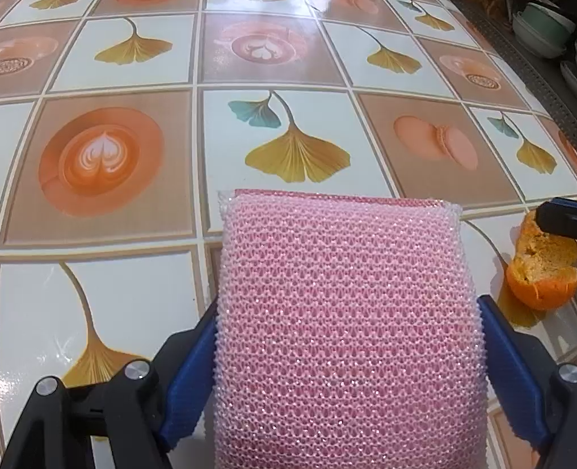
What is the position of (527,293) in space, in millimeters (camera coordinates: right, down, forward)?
(114, 31, 138)

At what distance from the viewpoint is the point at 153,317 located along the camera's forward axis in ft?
0.390

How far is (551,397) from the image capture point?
0.054m

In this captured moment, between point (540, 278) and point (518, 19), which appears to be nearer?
point (540, 278)

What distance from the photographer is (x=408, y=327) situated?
0.090 meters

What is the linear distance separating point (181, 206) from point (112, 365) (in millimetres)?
70

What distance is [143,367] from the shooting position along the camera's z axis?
74 millimetres

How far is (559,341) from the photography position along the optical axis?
13.7 cm

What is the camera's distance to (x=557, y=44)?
22.68 inches

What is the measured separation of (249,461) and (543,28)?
968 mm

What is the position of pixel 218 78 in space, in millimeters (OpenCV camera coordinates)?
(-44, -89, 187)

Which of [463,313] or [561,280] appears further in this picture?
[561,280]

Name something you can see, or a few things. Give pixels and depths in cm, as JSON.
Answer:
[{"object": "pink sponge", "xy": [343, 341], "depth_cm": 8.8}]

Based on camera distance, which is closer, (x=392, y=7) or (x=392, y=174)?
(x=392, y=174)

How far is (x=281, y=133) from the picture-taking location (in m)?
0.175

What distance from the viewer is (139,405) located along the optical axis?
6.2cm

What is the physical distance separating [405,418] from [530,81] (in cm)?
84.5

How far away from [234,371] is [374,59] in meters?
0.233
